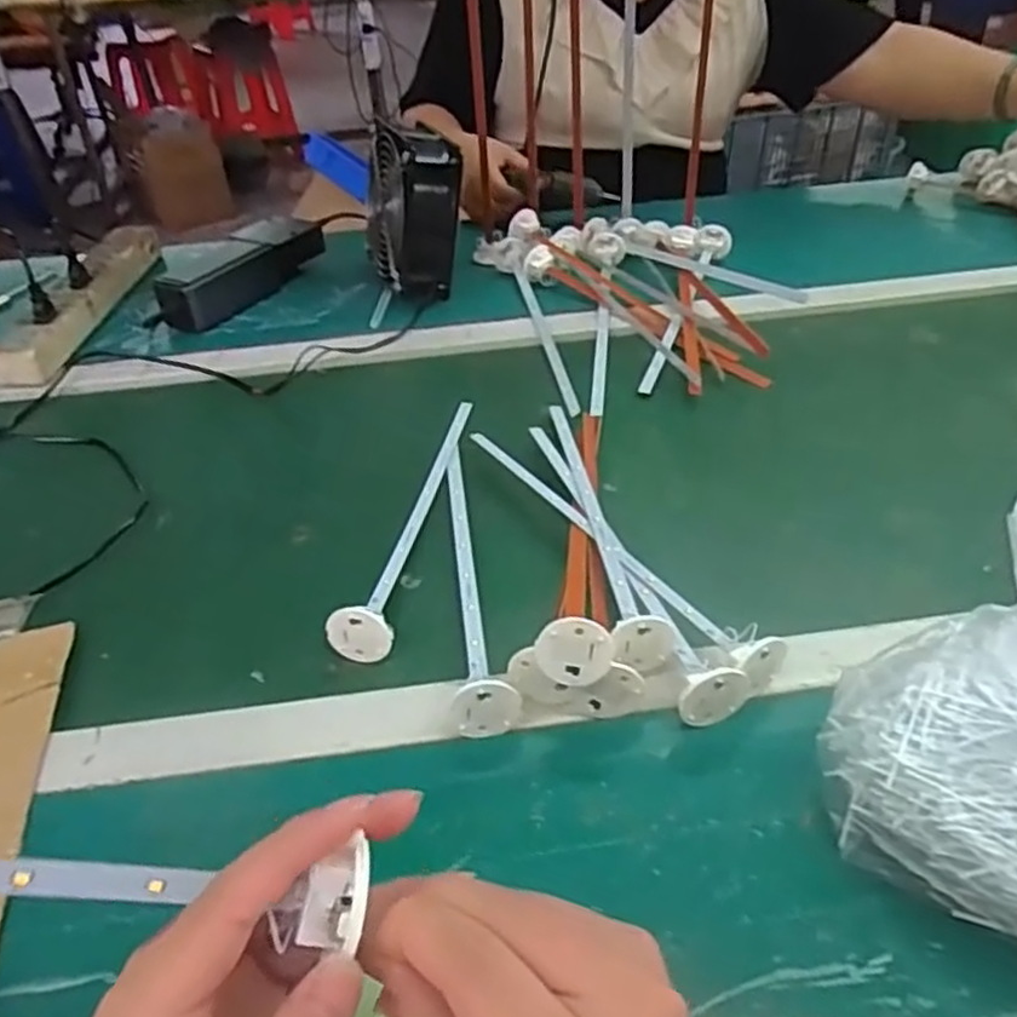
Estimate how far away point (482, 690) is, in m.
0.529
